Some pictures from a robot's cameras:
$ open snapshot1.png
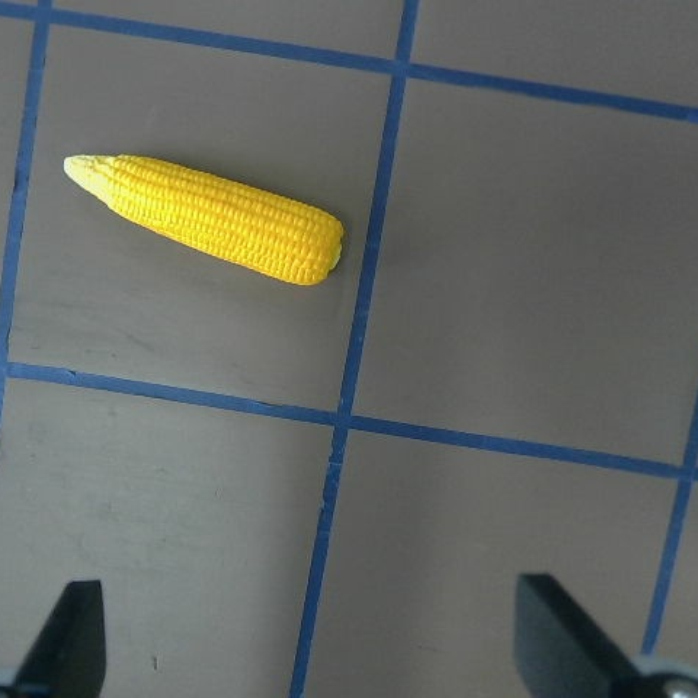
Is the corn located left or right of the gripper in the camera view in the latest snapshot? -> left
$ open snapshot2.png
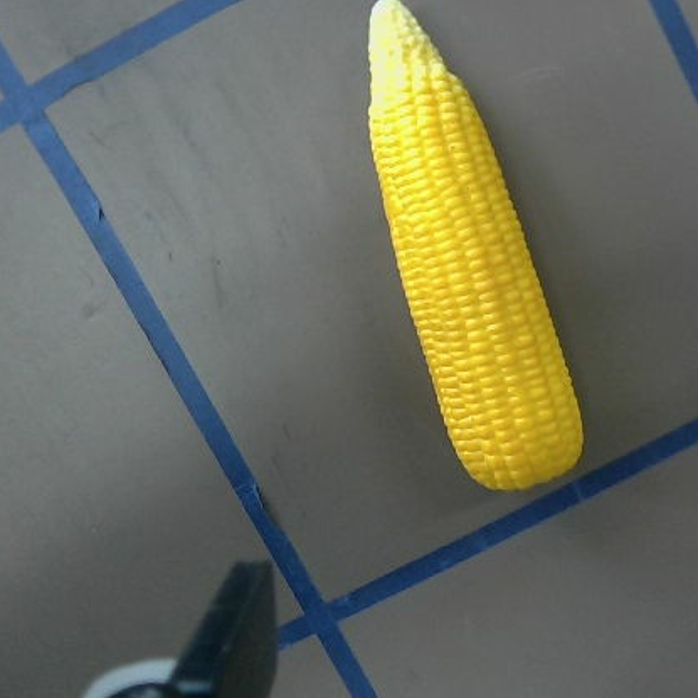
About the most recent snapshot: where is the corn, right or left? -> right
